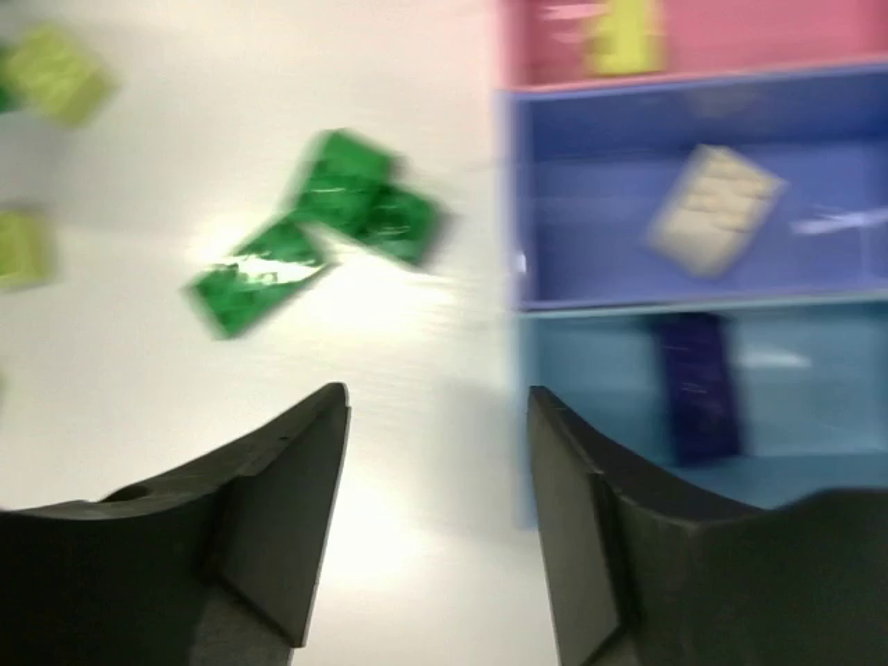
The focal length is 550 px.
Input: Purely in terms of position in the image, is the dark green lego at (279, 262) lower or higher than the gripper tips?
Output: higher
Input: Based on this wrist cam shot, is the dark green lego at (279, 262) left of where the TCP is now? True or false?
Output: true
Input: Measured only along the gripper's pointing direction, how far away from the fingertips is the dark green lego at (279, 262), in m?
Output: 0.110
